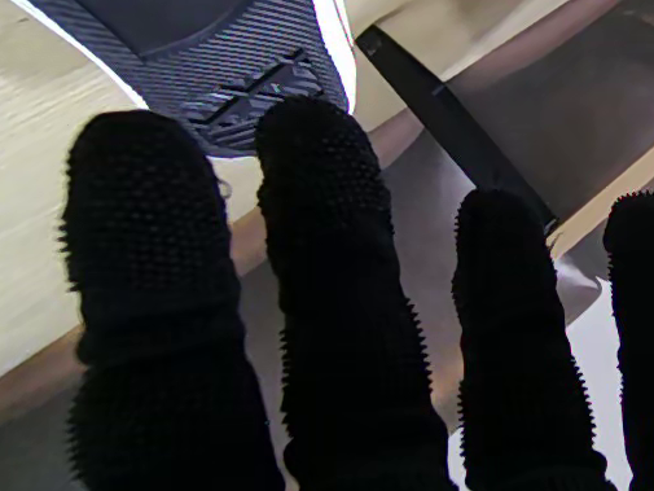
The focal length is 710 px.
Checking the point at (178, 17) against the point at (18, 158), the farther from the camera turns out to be the point at (18, 158).
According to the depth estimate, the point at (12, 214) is 336 mm from the camera.
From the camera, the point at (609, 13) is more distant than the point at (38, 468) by 95 mm.
